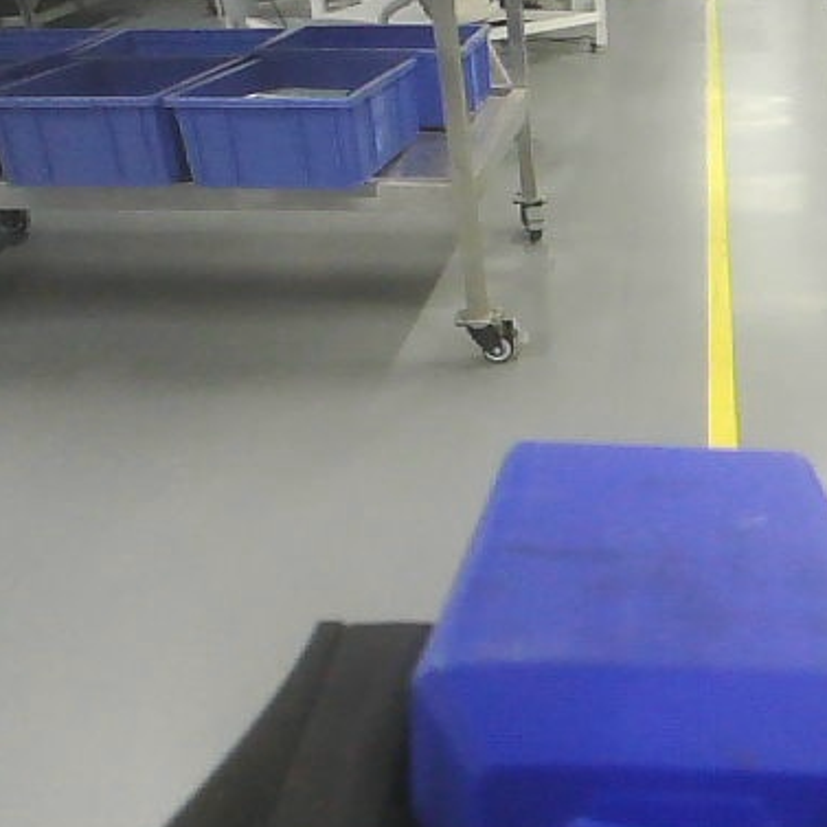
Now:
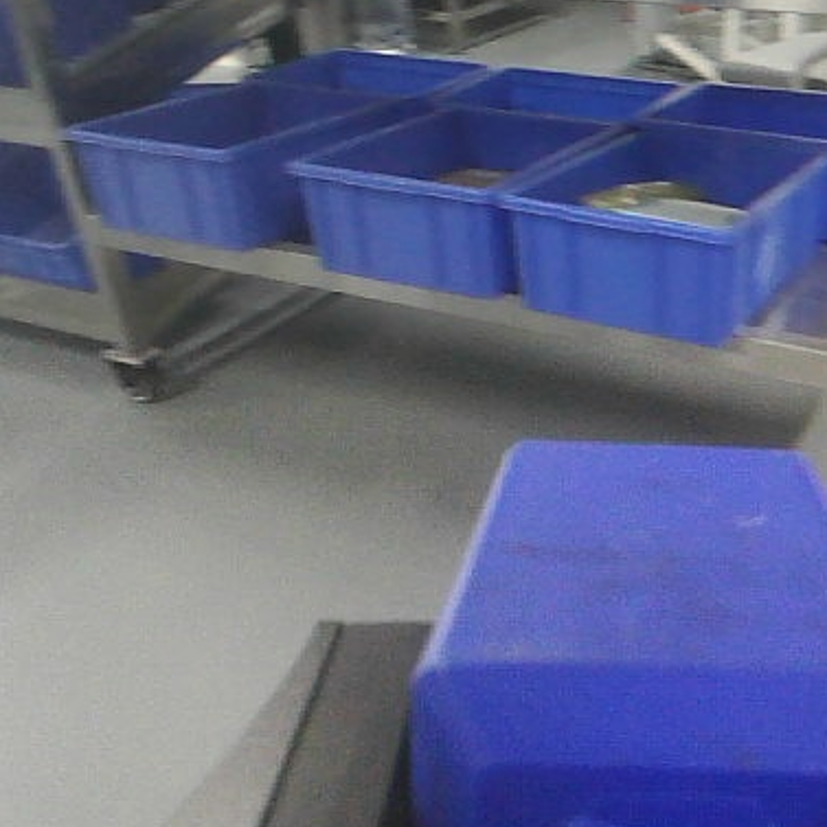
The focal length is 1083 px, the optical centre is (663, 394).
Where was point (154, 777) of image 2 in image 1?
[98, 695]
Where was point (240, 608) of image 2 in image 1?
[156, 552]
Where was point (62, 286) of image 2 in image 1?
out of view
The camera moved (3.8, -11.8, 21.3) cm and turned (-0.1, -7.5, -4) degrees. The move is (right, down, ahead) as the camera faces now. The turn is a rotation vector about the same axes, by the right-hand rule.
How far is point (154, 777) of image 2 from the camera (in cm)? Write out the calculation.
Match in image 1: (98, 695)
Lens distortion: small
Without the rotation = (98, 695) rotated by (0.1, 7.5, 4) degrees = (250, 643)
Shift in y = 643 − 777 = -134 px
Pixels from centre = 643 − 394 = 249 px
Depth = (focal length × move down − pixels from centre × move ahead) / shift = (1083 × (-11.8) − 249 × 21.3) / (-134) = (-12779.4 − 5303.7) / (-134) = -18083.1 / (-134) = 134.9 cm
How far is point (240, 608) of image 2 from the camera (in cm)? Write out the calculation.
Match in image 1: (156, 552)
Lens distortion: small
Without the rotation = (156, 552) rotated by (0.1, 7.5, 4) degrees = (311, 513)
Shift in y = 513 − 608 = -95 px
Pixels from centre = 513 − 394 = 119 px
Depth = (focal length × move down − pixels from centre × move ahead) / shift = (1083 × (-11.8) − 119 × 21.3) / (-95) = (-12779.4 − 2534.7) / (-95) = -15314.1 / (-95) = 161.2 cm
